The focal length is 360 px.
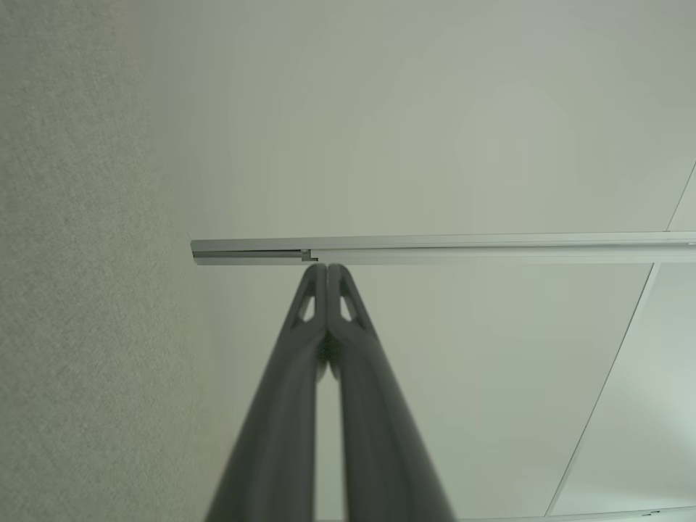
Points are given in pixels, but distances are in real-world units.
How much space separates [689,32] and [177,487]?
1.026 m

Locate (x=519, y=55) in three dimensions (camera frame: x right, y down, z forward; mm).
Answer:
(298, -357, 601)

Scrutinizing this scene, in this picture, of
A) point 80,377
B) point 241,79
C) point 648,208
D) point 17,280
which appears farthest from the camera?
point 648,208

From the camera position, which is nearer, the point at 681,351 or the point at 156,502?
the point at 156,502

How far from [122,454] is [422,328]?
71.4cm

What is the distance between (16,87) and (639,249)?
3.404 ft

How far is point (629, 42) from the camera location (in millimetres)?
596

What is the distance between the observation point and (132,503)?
0.887ft

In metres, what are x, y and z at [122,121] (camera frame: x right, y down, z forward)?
(-0.184, -0.114, 0.276)

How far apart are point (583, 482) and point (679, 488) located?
31.7 centimetres

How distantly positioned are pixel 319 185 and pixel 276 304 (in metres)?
0.304

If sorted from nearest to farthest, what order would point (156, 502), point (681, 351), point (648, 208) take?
point (156, 502), point (648, 208), point (681, 351)

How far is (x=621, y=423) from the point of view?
99.5cm

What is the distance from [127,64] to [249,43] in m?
0.351

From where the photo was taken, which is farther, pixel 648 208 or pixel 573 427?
pixel 573 427

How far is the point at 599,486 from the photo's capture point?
1.100 meters

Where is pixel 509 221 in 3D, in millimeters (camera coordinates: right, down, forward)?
(341, -85, 753)

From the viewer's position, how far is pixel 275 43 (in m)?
0.575

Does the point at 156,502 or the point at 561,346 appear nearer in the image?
the point at 156,502

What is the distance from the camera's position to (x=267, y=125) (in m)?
0.637

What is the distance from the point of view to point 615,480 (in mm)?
1086

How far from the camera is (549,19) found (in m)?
0.576

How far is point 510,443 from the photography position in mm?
1039
